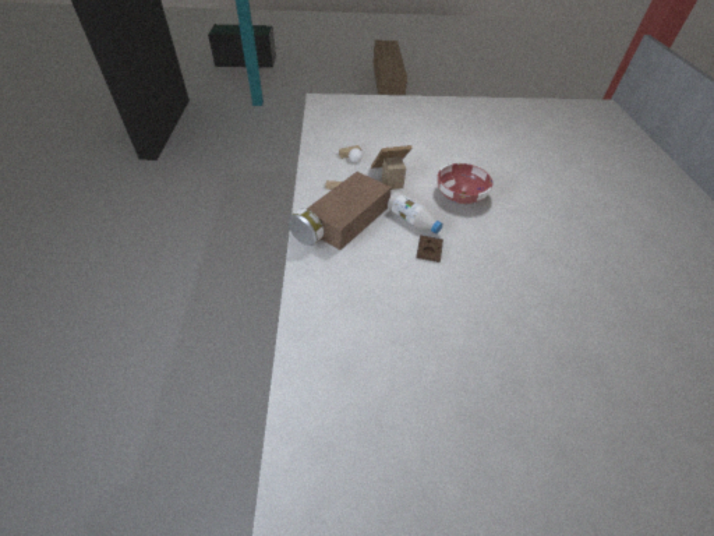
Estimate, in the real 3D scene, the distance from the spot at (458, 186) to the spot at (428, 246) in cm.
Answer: 26.7
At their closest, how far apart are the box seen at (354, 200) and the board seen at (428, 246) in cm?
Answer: 12.2
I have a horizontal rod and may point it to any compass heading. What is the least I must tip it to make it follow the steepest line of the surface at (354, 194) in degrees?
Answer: 0
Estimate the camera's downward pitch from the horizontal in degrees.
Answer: 48
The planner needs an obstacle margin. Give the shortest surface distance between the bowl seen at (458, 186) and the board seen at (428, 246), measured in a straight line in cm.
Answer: 12.9
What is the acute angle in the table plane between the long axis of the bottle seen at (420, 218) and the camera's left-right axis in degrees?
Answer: 45
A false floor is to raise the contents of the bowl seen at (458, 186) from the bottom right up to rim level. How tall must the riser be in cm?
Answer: 5.6
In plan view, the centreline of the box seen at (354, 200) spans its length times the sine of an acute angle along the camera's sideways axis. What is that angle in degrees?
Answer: 35
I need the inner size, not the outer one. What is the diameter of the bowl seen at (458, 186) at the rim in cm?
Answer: 13.5
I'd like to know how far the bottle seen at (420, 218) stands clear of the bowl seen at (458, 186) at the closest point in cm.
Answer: 7.9
